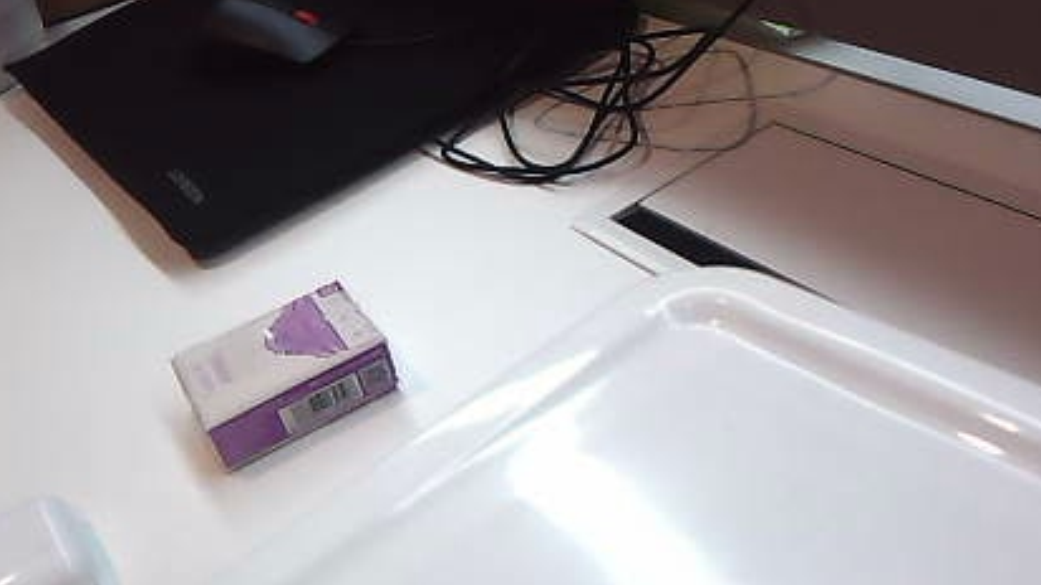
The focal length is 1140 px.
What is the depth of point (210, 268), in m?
0.56
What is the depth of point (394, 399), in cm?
44.0
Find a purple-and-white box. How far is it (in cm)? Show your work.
Pixel: (281, 376)
Endpoints: (197, 416), (373, 328)
Span in the image = √((373 − 197)² + (416 − 328)²) = 197 px
True span ≈ 7.3 cm
Depth = focal length × true span ÷ span in the image = 1140 × 7.3 ÷ 197 = 42.2 cm
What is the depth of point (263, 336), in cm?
44.8
